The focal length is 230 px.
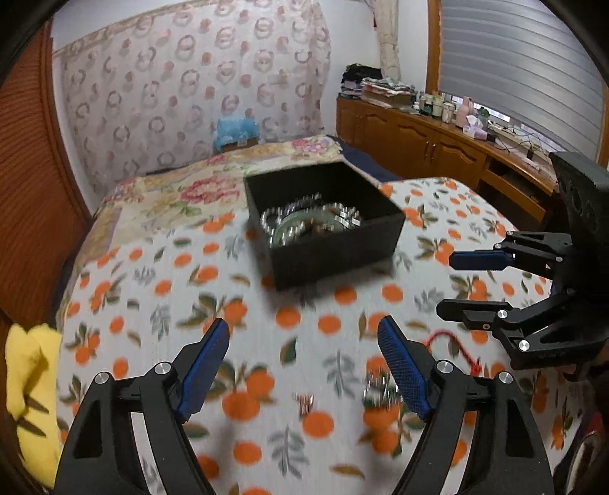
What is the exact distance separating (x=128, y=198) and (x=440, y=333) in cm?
128.6

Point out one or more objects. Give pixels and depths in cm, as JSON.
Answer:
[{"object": "black box", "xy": [324, 225], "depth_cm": 23.7}]

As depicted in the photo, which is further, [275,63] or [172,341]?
[275,63]

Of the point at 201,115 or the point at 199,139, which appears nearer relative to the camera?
the point at 201,115

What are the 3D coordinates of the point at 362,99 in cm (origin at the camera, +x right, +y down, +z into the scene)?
(49.7, -137.0, 163.2)

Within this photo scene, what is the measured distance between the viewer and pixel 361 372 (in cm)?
15.6

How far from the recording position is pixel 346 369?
0.158m

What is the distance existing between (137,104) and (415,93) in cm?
218.7

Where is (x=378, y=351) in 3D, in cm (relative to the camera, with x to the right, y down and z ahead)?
(5.8, 7.2, 16.7)

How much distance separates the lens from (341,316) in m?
0.191

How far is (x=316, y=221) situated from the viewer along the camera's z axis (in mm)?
241

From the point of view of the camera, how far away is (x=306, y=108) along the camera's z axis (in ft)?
5.859

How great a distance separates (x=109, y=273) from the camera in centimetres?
22.0

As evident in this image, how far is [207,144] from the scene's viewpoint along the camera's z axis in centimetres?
170.4

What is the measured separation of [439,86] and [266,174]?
203.6 centimetres

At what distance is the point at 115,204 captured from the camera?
849 millimetres

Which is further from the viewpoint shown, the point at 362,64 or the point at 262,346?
the point at 362,64

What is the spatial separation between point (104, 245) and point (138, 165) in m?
1.325
